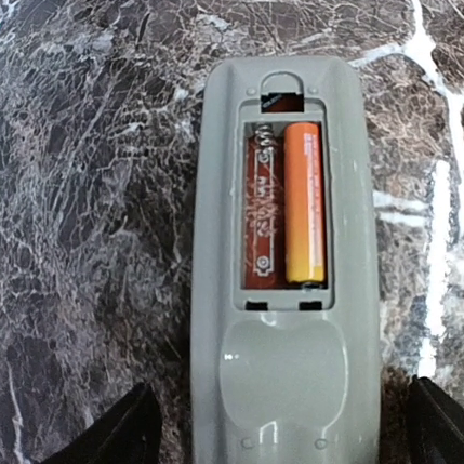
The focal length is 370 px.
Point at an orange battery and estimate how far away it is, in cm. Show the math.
Pixel: (304, 220)
Edge pixels: (303, 122), (306, 283)
Span in pixels = sqrt((306 - 303)^2 + (283 - 122)^2) = 161 px
True span ≈ 4.3 cm
Depth = focal length * true span / span in pixels = 370 * 4.3 / 161 = 9.9 cm
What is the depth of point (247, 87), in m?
0.103
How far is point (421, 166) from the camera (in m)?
0.116
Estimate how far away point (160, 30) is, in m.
0.139
